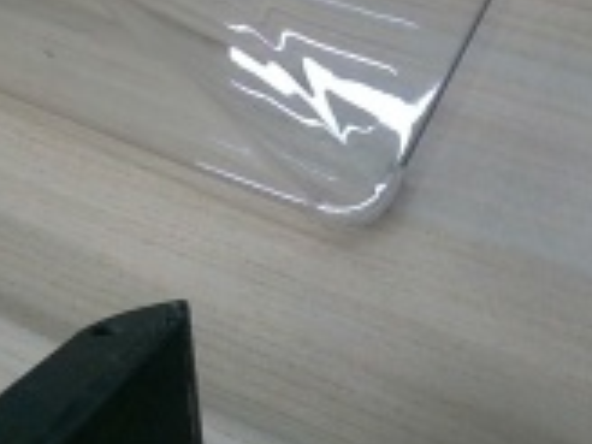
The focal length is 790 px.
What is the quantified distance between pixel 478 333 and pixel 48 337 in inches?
3.31

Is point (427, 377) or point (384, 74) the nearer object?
point (427, 377)

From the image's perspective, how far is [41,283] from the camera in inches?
6.60

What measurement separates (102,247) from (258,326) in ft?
0.13

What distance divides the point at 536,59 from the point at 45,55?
0.11 metres

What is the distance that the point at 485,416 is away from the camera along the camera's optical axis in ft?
0.40

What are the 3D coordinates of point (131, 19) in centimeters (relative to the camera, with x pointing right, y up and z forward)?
(-3.3, 4.3, 18.3)

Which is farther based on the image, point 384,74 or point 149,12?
point 149,12

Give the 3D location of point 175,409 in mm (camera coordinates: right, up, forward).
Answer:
(-12, -20, 87)

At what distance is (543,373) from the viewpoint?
12.2 centimetres

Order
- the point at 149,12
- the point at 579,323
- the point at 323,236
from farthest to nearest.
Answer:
1. the point at 149,12
2. the point at 323,236
3. the point at 579,323

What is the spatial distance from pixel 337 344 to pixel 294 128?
45mm

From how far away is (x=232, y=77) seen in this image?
0.17 m

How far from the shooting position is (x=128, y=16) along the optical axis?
0.604 feet

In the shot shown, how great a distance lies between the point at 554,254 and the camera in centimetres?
12.8

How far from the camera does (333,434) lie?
0.435 feet

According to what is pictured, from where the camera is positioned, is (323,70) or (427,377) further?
(323,70)

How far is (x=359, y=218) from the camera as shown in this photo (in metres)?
0.14

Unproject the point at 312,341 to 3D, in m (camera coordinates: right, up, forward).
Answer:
(0.003, -0.021, 0.140)

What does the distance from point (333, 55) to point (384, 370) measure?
64 mm

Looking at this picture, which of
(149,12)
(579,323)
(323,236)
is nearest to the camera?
(579,323)

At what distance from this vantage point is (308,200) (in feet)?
0.49
